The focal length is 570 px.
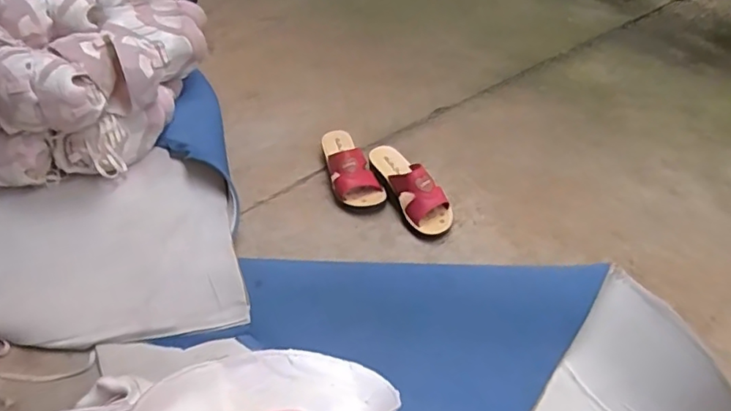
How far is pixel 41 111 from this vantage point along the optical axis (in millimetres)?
986

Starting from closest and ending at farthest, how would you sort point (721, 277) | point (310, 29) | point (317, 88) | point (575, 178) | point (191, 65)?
point (721, 277), point (575, 178), point (191, 65), point (317, 88), point (310, 29)

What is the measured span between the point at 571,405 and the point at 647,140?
2.021ft

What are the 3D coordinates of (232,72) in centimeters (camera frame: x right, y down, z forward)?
(-33.7, -33.8, 144.4)

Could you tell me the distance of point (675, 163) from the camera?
1.090 meters

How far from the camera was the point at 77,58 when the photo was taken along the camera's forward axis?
1068 mm

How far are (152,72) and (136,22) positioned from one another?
160 mm

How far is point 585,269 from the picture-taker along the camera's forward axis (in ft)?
2.796

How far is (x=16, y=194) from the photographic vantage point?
1161mm

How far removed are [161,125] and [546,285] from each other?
2.637 feet

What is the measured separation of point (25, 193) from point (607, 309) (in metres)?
1.108

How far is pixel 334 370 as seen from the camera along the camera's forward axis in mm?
537

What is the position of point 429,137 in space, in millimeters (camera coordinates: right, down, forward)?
(135, -143, 1204)

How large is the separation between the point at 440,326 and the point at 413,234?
191 millimetres

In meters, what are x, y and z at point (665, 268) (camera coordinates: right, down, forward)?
(0.494, 0.104, 0.936)

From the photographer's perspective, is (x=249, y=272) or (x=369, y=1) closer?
(x=249, y=272)

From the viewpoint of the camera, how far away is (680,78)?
4.235 feet

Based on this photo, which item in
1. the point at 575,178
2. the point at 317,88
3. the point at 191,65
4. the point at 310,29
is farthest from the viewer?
the point at 310,29

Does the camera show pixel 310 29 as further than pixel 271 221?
Yes

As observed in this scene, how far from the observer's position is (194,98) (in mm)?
1241

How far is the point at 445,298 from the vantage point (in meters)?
0.883

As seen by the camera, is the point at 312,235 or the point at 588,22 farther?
the point at 588,22

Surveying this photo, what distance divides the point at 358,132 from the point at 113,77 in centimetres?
49.6
